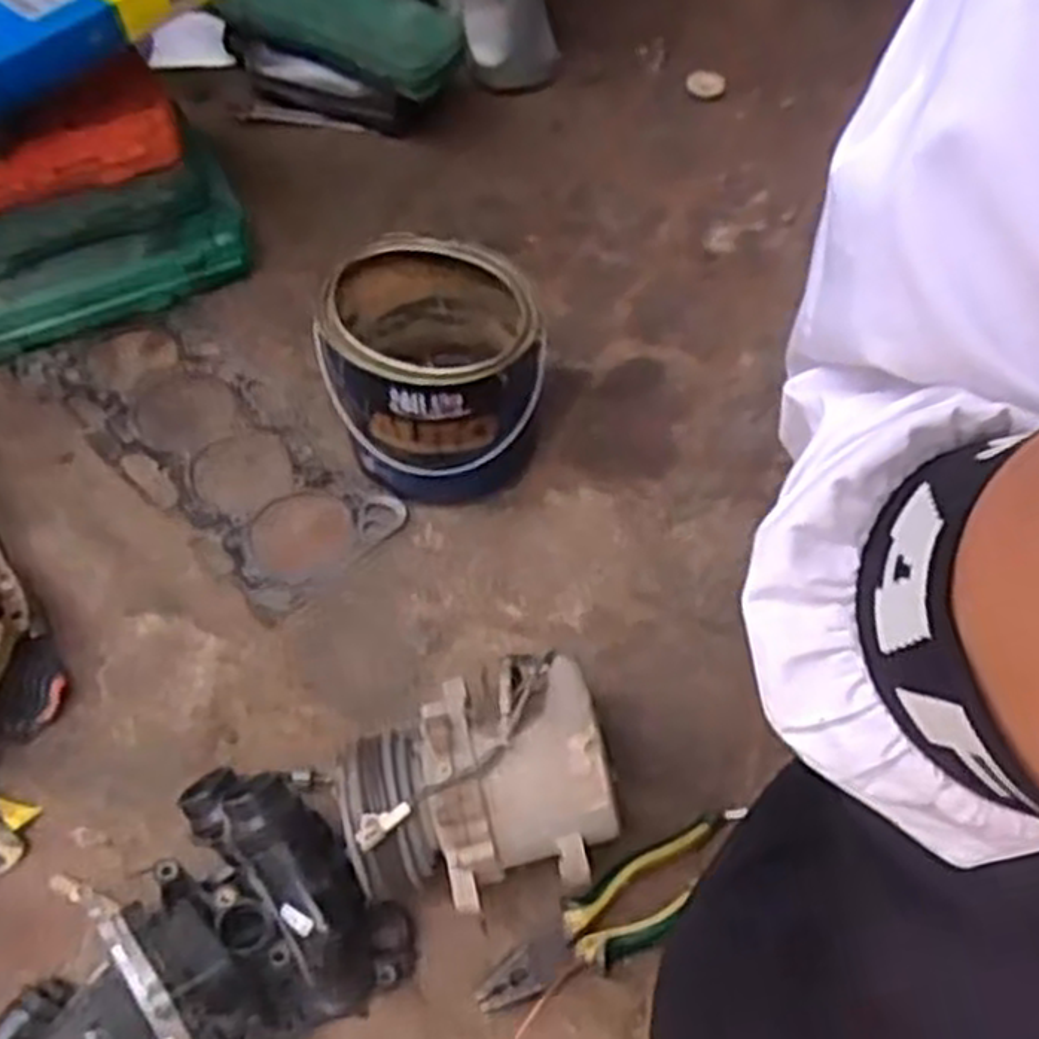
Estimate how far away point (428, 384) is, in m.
0.79
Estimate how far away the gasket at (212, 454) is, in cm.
89.1
